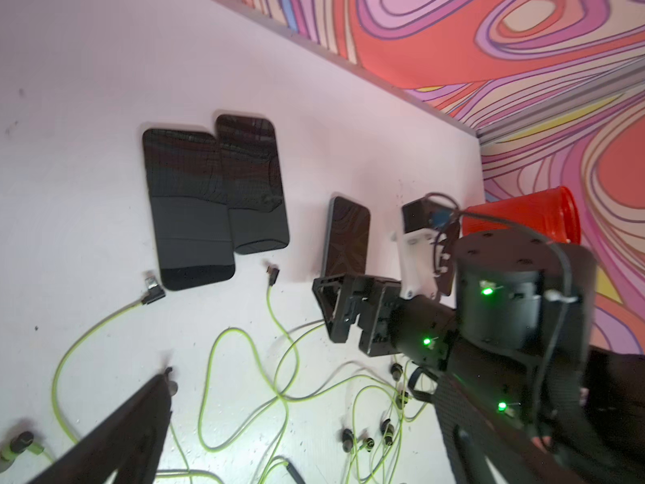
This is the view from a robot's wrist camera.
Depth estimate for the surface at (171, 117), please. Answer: Roughly 26.5cm.
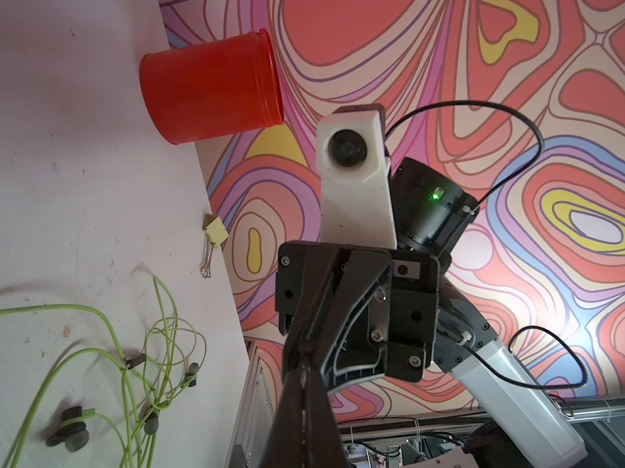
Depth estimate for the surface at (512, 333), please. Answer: Roughly 65.9cm.
